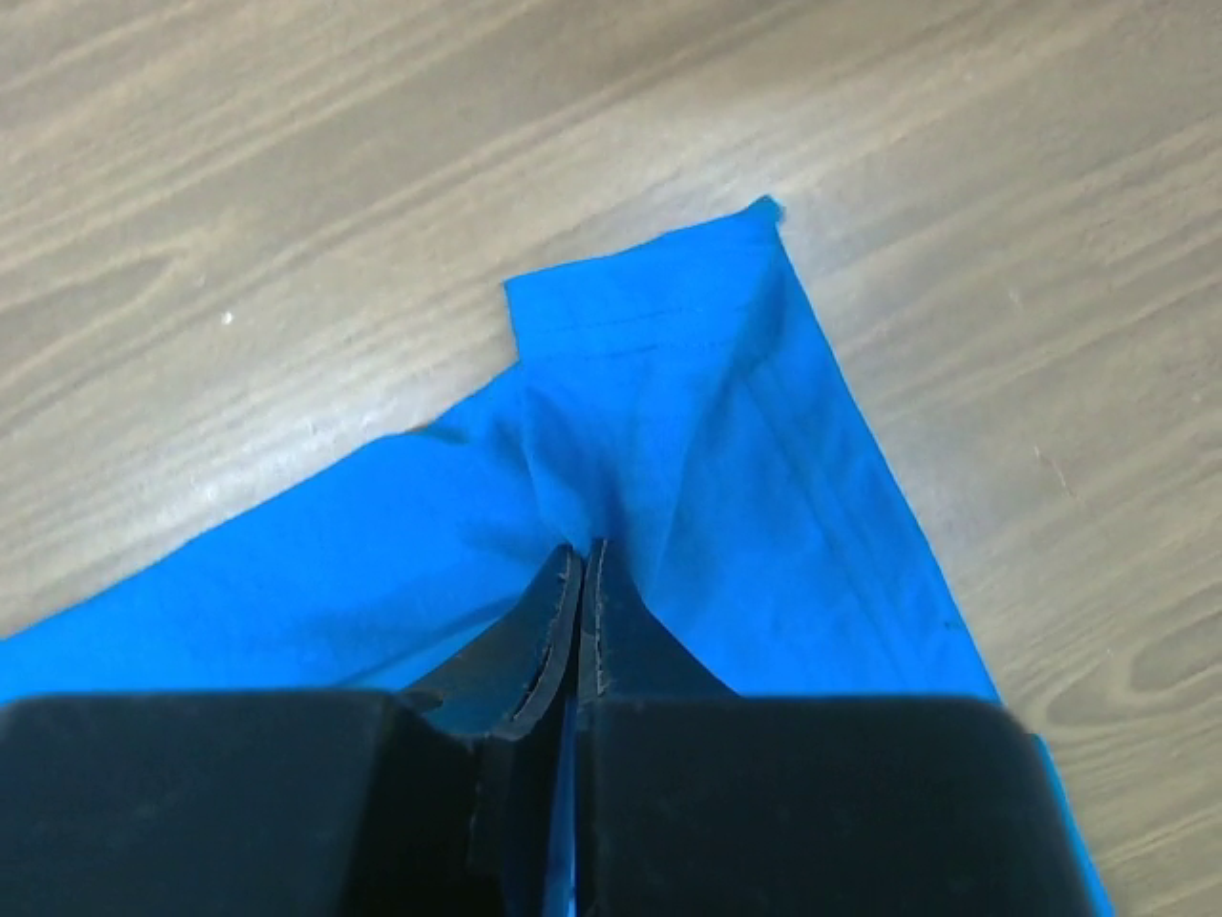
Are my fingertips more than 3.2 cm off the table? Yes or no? yes
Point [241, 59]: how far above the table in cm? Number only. 0.0
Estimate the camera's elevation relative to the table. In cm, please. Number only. 19.0
